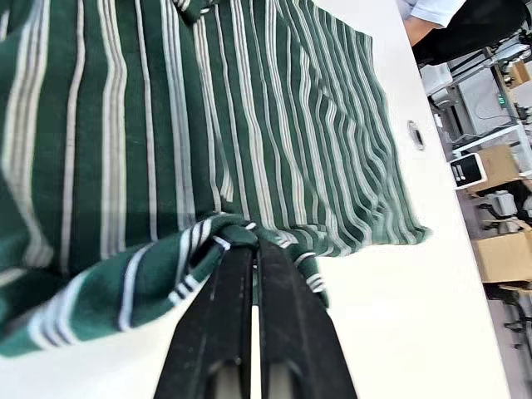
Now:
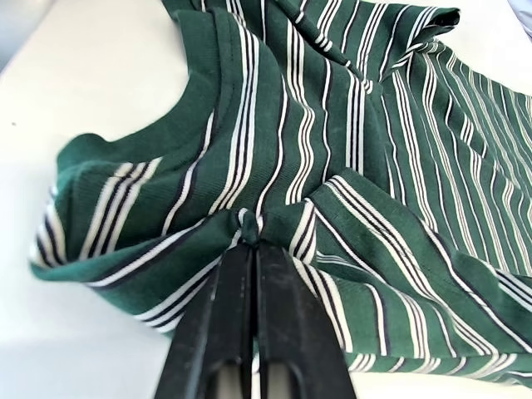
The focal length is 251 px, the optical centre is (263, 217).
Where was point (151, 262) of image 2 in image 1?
moved
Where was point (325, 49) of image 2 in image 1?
out of view
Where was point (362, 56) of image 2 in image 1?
out of view
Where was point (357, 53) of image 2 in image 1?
out of view
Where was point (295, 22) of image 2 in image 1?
out of view
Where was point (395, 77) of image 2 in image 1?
[234, 0]
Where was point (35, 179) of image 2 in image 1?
out of view
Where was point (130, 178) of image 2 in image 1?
out of view
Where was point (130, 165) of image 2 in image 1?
out of view
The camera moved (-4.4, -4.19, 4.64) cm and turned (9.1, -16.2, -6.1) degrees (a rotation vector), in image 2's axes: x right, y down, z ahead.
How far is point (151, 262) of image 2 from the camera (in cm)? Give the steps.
Match in image 1: it moved, so can't triangulate
Depth by eye ~ 8.4 cm
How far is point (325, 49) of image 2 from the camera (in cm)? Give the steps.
Match in image 1: out of view, so can't triangulate
Depth by eye ~ 17.1 cm
